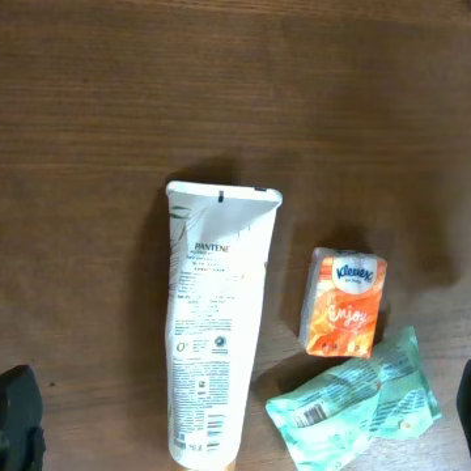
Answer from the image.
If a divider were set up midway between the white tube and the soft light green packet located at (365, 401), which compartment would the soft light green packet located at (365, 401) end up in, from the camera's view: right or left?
right
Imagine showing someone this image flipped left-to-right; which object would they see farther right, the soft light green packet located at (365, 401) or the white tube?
the white tube
